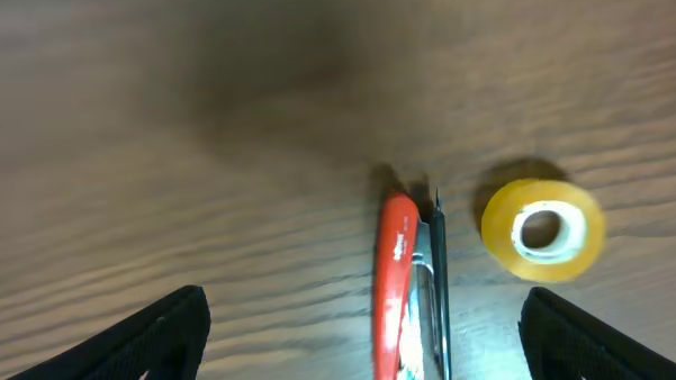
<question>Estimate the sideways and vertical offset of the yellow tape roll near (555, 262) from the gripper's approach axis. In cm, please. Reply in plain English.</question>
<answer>The alignment correction needed for the yellow tape roll near (555, 262) in the gripper's frame is 9.8 centimeters to the right and 4.6 centimeters down.</answer>
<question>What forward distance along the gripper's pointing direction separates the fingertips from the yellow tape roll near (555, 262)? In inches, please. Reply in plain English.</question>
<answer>To be level with the yellow tape roll near (555, 262), the gripper must still advance 2.9 inches.</answer>
